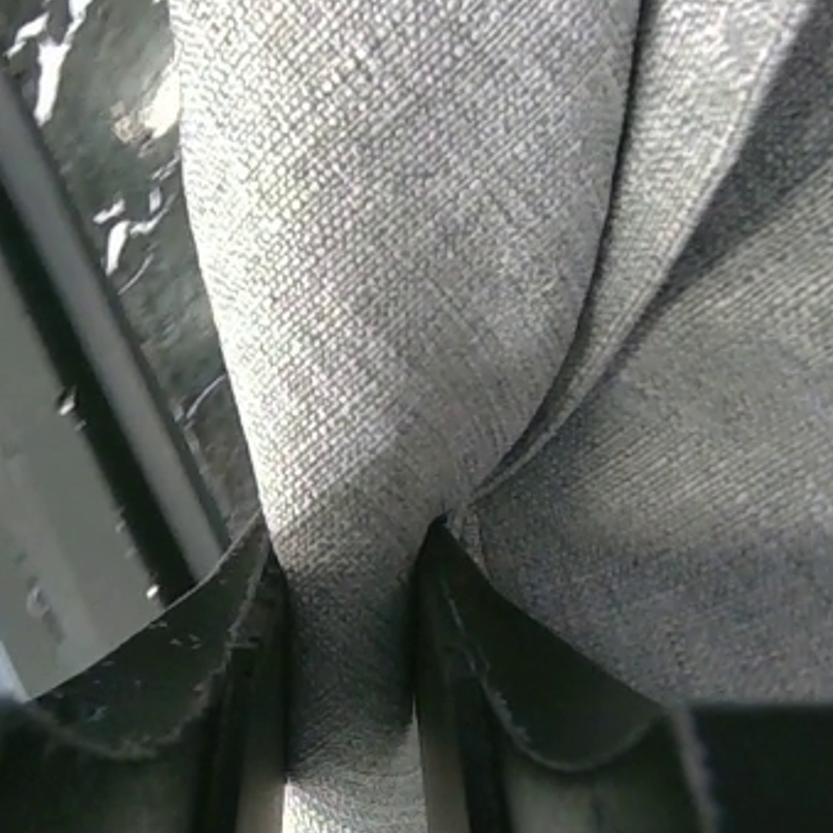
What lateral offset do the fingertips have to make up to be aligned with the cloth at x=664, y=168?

right by 3.4 centimeters

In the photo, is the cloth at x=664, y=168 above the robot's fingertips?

yes

